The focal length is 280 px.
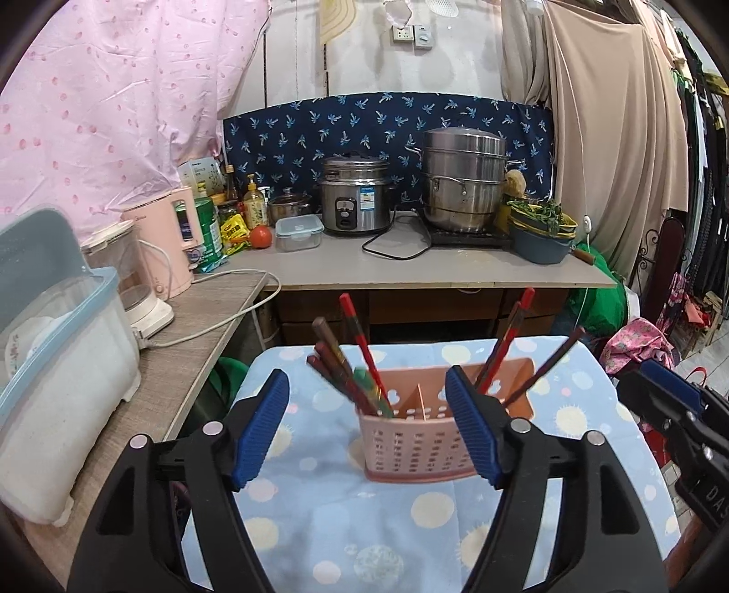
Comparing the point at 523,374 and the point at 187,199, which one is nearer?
the point at 523,374

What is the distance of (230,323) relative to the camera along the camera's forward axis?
47.7 cm

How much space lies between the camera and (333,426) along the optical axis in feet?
1.199

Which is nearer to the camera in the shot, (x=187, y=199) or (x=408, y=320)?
(x=187, y=199)

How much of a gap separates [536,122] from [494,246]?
2.180 ft

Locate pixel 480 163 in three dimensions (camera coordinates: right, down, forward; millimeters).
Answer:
(332, -383, 697)

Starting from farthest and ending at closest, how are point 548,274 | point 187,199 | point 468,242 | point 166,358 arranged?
point 468,242 → point 548,274 → point 187,199 → point 166,358

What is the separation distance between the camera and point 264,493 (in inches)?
10.60

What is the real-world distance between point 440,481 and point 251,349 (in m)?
0.617

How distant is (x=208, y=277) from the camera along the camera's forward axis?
640 mm

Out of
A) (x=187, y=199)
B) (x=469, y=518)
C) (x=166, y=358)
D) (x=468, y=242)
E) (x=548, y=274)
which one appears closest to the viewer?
(x=469, y=518)

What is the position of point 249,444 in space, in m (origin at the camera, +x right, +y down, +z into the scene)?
(-0.035, 0.045, 0.071)

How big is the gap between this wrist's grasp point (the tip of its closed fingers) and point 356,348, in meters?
0.390

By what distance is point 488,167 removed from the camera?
70.6cm

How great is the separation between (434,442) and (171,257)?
646mm

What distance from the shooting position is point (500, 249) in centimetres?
83.4

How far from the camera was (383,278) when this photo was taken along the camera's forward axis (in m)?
0.673

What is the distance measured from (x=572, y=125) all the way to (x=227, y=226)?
55.58 inches

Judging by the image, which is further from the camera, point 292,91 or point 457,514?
point 292,91

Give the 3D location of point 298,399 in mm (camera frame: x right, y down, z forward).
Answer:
(-106, 163, 410)

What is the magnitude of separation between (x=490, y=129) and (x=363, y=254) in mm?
792

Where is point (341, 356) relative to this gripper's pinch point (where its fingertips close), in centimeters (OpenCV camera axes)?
(-1.7, 0.8, 6.3)

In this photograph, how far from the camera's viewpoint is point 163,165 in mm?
677

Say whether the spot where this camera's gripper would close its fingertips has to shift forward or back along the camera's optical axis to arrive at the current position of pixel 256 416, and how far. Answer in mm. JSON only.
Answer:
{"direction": "back", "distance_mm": 49}

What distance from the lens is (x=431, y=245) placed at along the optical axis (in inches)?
33.56

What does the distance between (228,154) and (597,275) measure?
4.988 feet

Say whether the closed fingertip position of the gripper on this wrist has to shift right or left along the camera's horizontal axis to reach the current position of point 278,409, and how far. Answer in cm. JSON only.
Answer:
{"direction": "left", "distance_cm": 3.4}
